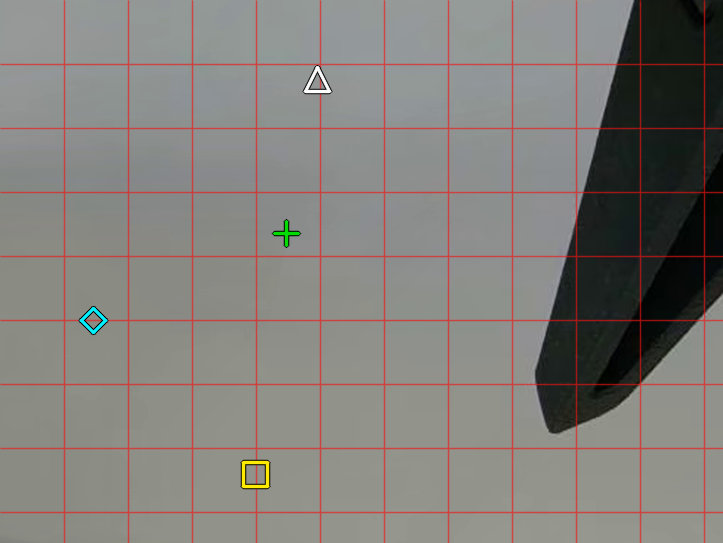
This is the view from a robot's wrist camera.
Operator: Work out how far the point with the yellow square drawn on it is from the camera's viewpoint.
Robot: 570mm.
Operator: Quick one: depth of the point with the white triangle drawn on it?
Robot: 347mm.
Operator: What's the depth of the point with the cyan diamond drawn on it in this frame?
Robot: 458mm.
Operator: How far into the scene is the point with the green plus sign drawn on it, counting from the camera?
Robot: 407mm.
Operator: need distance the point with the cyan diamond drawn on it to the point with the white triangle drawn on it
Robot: 185mm.
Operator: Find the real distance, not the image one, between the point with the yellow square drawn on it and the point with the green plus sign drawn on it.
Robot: 217mm.
